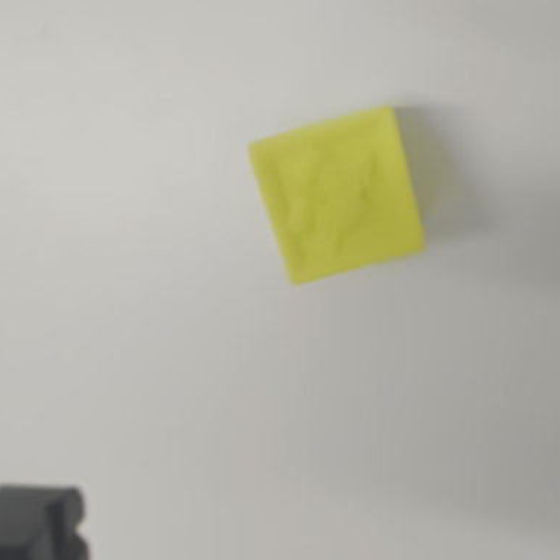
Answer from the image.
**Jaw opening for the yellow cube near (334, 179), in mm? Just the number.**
54

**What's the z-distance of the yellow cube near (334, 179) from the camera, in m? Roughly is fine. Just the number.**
0.27

